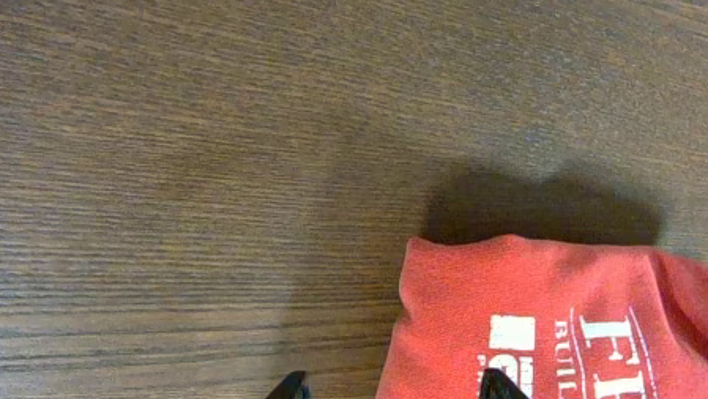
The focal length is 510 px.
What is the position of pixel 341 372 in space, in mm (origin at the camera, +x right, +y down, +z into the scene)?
(-5, 70, 206)

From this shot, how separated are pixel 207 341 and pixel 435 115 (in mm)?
121

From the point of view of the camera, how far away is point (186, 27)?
174mm

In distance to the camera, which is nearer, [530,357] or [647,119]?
[530,357]

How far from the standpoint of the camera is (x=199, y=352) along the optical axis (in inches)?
7.49

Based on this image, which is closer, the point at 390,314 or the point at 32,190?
the point at 32,190

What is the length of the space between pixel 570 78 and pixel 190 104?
0.154 metres

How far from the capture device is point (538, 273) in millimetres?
187

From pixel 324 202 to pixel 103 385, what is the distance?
0.326ft

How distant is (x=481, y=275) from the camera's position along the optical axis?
0.184 metres

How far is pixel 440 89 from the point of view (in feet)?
0.657

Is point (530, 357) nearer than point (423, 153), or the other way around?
point (530, 357)

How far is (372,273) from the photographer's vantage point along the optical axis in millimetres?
204

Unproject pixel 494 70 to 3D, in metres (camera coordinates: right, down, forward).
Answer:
(0.057, -0.052, 0.205)

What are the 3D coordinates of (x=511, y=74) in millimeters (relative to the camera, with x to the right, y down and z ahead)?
(65, -51, 208)

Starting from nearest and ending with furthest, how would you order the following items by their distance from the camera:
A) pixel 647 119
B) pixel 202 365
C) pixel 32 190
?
pixel 32 190
pixel 202 365
pixel 647 119

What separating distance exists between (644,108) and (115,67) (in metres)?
0.218

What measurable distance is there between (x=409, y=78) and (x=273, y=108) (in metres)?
0.053

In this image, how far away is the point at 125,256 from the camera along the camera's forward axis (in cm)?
17.9

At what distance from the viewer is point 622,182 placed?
231 millimetres

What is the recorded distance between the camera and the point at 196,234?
184 millimetres

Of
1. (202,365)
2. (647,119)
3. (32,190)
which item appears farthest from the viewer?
(647,119)

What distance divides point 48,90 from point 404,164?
120 millimetres
